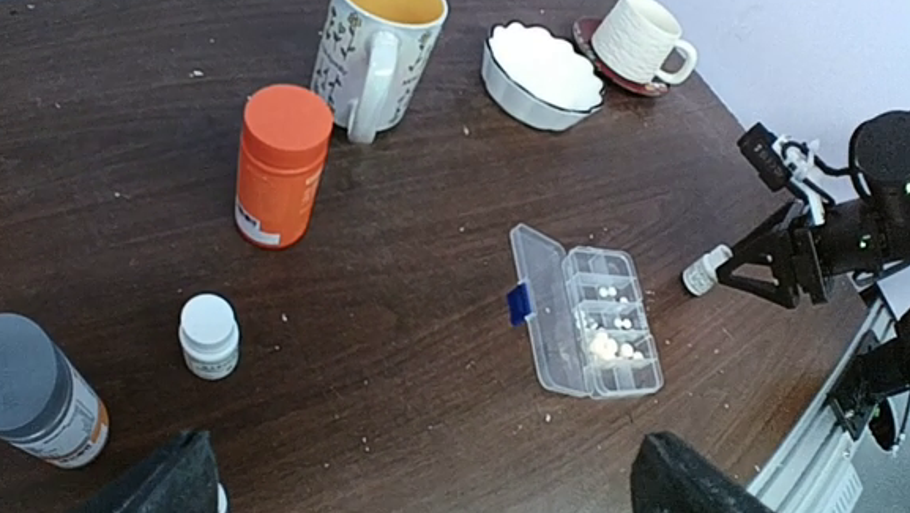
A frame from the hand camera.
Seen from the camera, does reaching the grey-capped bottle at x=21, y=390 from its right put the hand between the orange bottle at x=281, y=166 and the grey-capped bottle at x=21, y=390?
yes

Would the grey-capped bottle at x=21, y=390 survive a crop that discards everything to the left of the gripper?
no

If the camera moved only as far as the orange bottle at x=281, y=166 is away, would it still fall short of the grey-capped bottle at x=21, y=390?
no

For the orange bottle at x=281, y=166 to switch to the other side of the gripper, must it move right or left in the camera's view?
right

